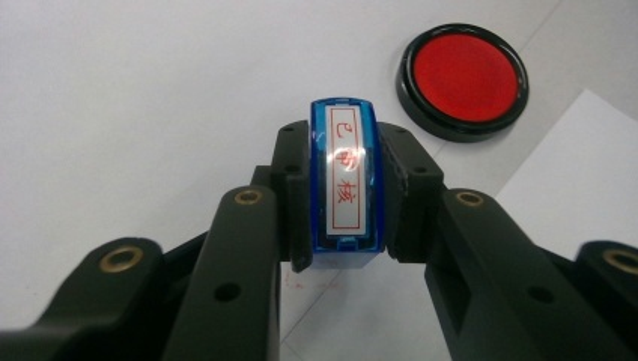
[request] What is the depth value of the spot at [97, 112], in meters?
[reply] 0.173
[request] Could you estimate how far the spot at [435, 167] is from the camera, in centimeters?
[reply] 8.6
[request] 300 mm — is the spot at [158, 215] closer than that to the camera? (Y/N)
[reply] Y
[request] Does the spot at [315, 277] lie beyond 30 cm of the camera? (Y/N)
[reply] N
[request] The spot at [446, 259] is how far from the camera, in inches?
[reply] 3.1
